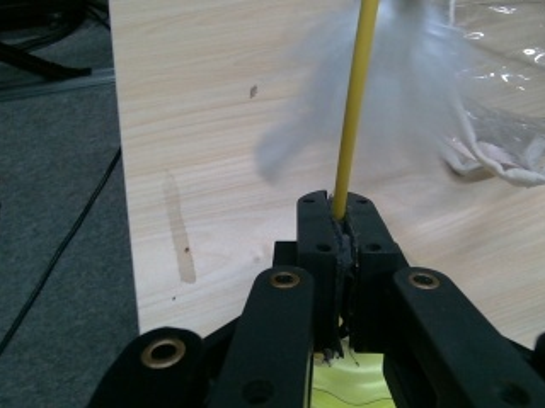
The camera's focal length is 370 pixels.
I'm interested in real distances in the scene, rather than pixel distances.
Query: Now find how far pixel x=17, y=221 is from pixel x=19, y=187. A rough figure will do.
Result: In the real scene, pixel x=19, y=187 and pixel x=17, y=221 are separated by 108 mm, point to point.
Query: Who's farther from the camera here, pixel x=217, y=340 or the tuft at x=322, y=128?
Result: Out of pixel x=217, y=340 and the tuft at x=322, y=128, the one further from the camera is the tuft at x=322, y=128.
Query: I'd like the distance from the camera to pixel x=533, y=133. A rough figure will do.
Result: In camera coordinates, pixel x=533, y=133 has a depth of 283 mm.
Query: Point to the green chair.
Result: There isn't a green chair in this view.
